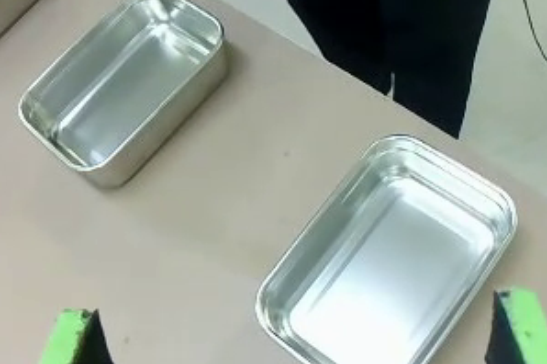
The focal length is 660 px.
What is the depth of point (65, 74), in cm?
60.2
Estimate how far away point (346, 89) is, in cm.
58.8
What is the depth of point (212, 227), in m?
0.550
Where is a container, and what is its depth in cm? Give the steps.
Location: (380, 274)
Endpoints: (317, 213), (457, 317)
Size in the image = √((457 - 317)² + (317 - 213)²) = 174 px
True size ≈ 13.0 cm
Depth = focal length · true size / size in the image = 660 · 13.0 / 174 = 49.3 cm
